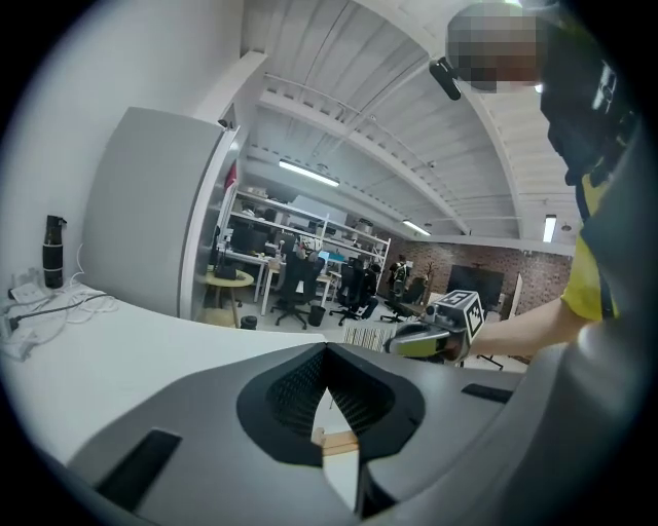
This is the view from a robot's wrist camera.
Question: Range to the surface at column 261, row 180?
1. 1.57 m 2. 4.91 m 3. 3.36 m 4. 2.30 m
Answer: 3

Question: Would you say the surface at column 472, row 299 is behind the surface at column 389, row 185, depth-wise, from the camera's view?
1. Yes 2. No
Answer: 2

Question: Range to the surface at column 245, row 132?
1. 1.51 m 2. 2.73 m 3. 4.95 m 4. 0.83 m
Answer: 1

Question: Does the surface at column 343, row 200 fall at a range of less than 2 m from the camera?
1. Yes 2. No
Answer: 2

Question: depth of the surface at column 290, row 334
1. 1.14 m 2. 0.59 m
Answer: 2

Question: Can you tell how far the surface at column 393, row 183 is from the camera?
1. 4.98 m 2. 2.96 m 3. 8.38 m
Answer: 2

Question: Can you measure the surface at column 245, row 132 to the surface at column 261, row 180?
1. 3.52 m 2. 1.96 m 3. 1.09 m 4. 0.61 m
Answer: 2

